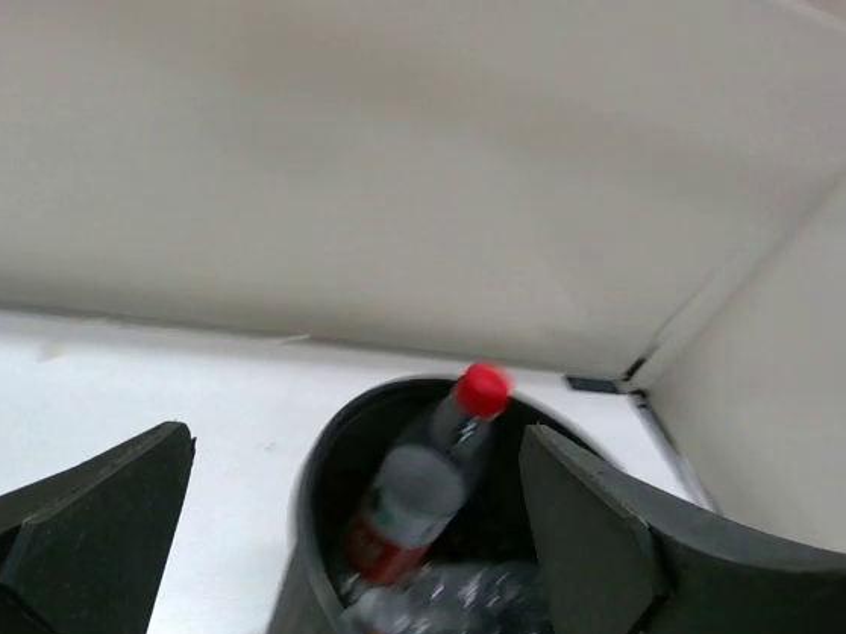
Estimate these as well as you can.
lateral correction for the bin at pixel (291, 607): left
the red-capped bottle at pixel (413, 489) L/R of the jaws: right
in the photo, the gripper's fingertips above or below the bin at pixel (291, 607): above
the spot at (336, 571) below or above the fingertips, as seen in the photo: below
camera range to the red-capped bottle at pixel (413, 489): 0.400 metres
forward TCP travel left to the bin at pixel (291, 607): 0.028 metres
